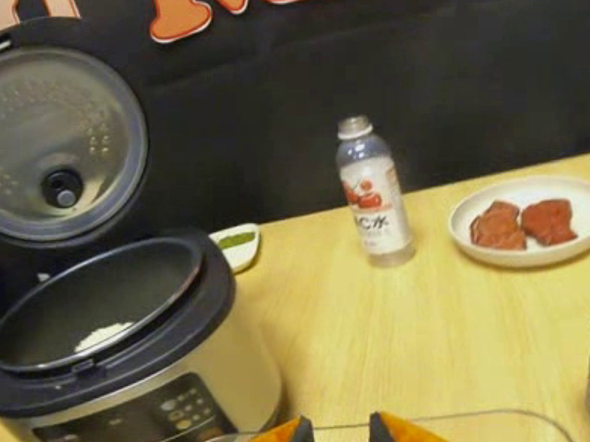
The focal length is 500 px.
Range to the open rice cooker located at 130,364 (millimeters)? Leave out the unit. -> 267
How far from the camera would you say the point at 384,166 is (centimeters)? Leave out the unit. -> 53.9
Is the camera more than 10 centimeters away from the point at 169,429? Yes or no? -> yes
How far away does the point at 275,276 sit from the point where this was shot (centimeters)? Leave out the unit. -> 66.3
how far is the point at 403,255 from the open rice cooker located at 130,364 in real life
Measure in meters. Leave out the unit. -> 0.394
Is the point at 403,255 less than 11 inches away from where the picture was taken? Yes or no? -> no
